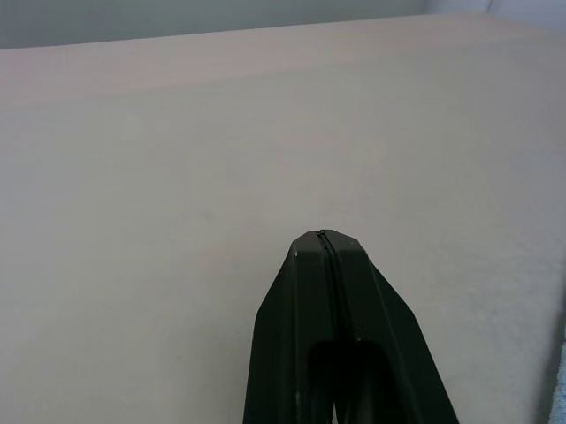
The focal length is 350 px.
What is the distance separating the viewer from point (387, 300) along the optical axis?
0.219 ft

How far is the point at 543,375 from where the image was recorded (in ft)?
0.503

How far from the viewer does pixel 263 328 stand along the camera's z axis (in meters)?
0.065

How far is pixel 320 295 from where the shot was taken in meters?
0.065

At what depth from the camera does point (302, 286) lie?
0.215 ft

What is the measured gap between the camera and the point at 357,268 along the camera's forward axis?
7.1 cm

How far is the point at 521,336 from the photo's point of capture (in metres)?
0.167

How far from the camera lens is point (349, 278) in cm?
6.8
